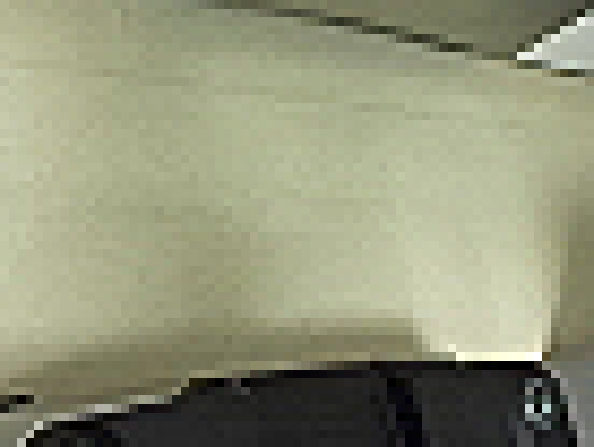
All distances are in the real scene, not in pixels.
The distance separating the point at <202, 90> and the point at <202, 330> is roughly 13.7 inches.
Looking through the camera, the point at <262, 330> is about 43.4 inches away.
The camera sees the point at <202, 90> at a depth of 45.2 inches.
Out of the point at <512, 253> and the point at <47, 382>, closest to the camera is the point at <47, 382>.
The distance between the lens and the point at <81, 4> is 42.8 inches.
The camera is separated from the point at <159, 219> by 42.1 inches.
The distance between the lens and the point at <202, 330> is 41.7 inches.
